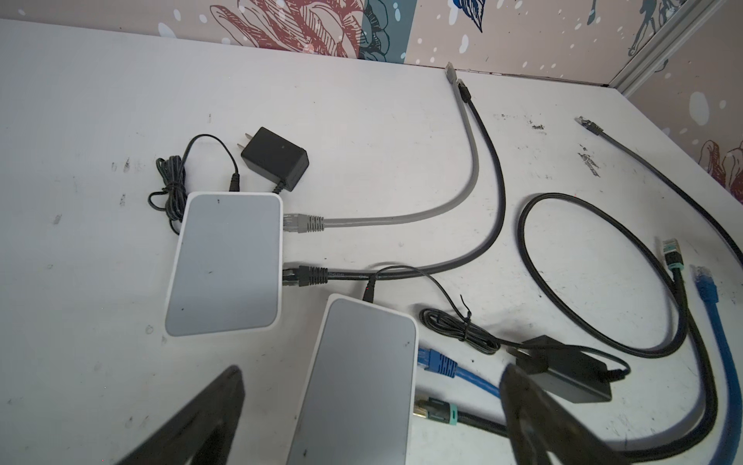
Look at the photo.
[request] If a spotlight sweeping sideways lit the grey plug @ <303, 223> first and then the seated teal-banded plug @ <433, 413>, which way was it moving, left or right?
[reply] right
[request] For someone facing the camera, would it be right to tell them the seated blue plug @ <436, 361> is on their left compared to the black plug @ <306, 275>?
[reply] yes
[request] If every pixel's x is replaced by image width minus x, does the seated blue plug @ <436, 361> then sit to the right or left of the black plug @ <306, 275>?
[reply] left
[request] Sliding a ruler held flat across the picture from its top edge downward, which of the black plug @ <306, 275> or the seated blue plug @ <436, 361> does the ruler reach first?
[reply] the black plug
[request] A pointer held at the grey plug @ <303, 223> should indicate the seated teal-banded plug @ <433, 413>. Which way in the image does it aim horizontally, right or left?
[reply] right
